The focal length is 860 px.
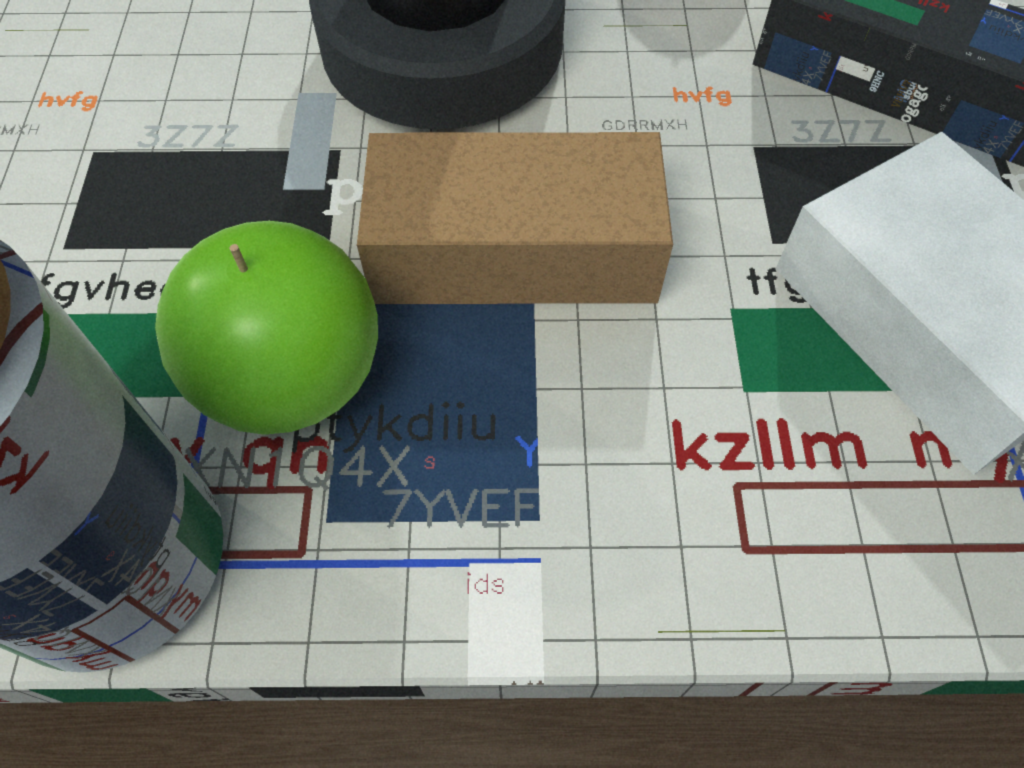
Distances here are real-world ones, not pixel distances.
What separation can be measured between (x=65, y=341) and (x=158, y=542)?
7.0 cm

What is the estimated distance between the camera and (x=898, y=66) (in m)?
0.354

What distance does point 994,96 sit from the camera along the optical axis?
0.342m

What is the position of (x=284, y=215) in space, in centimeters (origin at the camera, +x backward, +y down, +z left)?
(-34.8, -6.9, 9.3)

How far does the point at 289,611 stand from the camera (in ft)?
0.884

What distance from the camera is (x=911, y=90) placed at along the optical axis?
359 mm

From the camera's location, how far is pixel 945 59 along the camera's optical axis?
0.341m

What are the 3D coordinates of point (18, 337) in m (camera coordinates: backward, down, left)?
(-0.166, -0.009, 0.096)

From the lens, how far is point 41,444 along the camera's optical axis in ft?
0.565

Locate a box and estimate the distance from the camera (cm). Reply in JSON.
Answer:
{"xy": [515, 218], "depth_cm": 29.9}

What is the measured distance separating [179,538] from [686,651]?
15.4 centimetres

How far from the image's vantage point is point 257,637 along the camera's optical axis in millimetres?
266

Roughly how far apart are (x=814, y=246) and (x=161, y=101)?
285 mm

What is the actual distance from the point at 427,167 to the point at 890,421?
188 mm

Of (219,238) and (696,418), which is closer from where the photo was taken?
(219,238)

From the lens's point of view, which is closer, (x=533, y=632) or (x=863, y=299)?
(x=533, y=632)

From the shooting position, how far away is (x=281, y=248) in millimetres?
261

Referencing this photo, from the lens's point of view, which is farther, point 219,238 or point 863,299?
point 863,299
